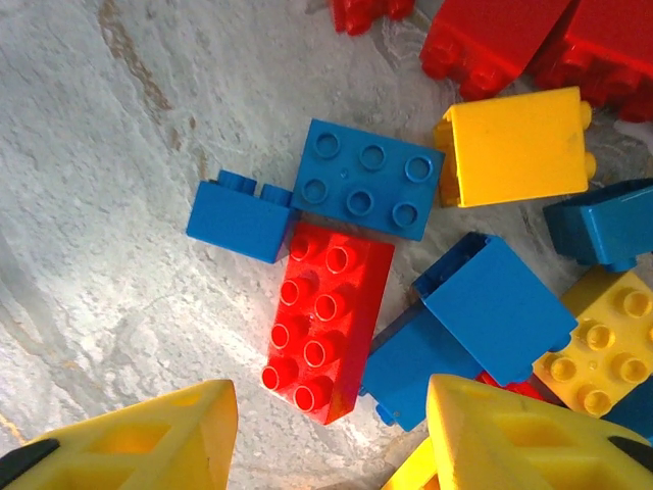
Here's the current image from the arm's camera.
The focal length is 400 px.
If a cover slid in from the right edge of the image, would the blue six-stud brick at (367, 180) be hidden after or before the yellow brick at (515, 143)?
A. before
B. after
B
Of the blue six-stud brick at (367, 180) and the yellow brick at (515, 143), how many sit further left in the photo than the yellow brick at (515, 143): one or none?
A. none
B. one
B
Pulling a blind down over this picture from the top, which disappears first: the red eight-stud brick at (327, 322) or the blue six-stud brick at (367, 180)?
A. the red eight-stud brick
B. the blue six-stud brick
B
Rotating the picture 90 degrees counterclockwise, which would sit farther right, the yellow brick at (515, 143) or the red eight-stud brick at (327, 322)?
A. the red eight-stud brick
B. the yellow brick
A
